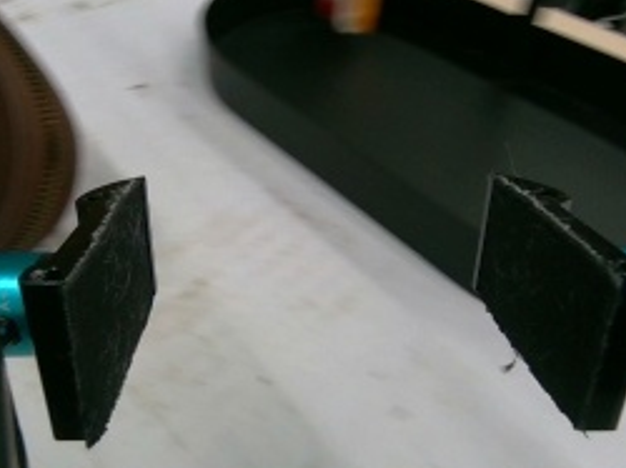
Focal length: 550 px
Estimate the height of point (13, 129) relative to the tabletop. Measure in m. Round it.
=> Its height is 0.06 metres.
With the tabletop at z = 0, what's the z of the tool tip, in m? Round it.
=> I'd estimate 0.08 metres.
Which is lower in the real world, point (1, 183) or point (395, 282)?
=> It's point (395, 282).
